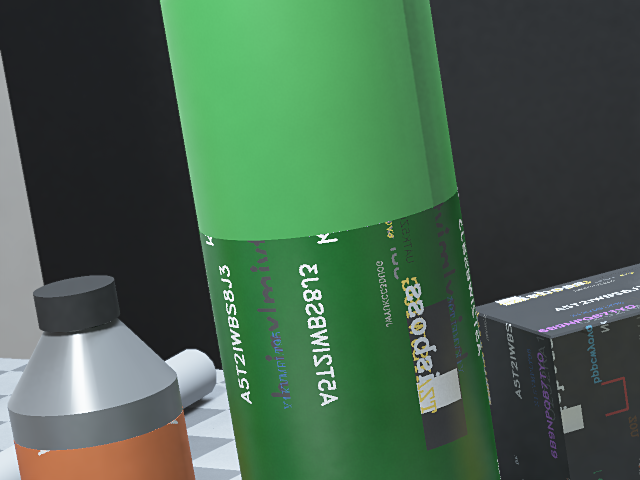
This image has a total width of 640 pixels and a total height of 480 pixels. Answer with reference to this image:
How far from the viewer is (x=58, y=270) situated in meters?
1.708

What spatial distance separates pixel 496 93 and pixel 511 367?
20.15 inches

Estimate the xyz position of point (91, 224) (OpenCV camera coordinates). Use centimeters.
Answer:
(-15.6, -1.1, 167.6)

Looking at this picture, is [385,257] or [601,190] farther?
[601,190]

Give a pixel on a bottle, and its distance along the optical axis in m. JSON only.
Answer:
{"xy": [95, 394], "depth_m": 0.872}

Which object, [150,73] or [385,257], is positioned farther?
[150,73]

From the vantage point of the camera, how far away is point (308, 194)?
2.557 ft

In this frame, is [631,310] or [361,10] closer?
[361,10]

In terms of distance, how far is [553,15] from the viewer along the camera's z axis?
55.08 inches

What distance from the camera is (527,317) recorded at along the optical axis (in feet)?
3.092

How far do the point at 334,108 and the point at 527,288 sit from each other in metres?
0.700

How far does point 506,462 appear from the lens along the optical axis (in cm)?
96.9

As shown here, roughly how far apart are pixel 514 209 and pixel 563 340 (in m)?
0.543

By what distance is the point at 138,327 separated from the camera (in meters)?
1.673

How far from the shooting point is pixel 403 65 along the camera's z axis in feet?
2.574

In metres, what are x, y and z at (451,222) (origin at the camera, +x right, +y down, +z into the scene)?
(0.043, -0.006, 0.807)

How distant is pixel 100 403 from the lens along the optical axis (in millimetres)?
870

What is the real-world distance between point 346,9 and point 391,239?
0.076m
